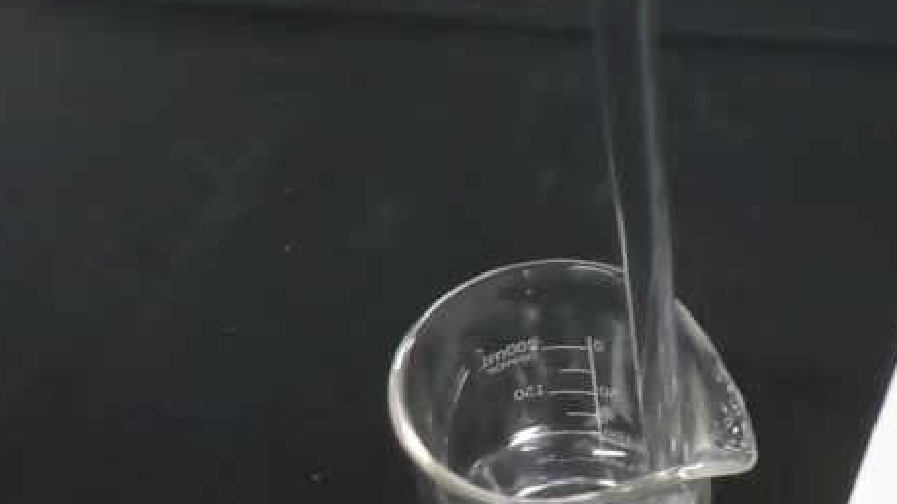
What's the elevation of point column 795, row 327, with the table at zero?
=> About 0.000 m
